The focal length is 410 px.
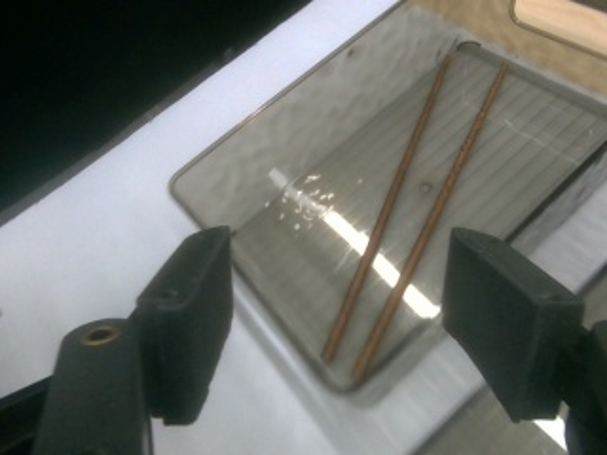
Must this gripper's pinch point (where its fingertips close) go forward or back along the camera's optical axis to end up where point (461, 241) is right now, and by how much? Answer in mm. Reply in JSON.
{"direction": "back", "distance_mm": 22}

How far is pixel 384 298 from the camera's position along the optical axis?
0.249 metres

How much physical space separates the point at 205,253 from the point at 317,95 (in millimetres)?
208

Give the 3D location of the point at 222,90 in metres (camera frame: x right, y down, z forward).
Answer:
(-0.074, -0.126, 0.376)

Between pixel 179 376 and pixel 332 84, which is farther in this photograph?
pixel 332 84

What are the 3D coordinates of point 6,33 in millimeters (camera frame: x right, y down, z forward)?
(-237, -155, 325)

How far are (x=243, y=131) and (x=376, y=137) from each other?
4.37 inches

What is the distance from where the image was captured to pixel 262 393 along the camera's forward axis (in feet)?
0.791

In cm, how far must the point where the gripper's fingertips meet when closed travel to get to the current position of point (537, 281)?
5.2

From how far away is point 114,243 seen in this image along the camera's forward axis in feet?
1.051

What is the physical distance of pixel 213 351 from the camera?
81mm

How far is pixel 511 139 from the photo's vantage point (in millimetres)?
281

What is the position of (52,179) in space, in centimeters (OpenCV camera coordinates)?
(-23.1, -4.4, 37.5)

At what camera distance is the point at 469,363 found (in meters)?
0.222

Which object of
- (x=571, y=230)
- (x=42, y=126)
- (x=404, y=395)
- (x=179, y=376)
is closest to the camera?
(x=179, y=376)

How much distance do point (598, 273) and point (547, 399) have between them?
7.80 inches

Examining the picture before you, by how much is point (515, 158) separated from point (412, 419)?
179mm

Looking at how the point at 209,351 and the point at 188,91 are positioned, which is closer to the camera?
the point at 209,351

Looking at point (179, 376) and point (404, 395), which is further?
point (404, 395)

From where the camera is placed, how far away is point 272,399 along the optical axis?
0.782 ft

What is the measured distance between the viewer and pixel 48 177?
381 millimetres

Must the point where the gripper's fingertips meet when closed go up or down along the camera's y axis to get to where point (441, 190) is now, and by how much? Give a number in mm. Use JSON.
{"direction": "up", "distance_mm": 31}

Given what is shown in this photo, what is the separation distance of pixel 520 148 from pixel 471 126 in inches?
1.46

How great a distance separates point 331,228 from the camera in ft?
0.920

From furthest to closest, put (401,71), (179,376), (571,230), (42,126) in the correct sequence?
(42,126) → (401,71) → (571,230) → (179,376)

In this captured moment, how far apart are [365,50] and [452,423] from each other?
0.227m

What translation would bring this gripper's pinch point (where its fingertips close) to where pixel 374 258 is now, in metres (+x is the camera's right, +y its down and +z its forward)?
(0.037, 0.013, 0.150)
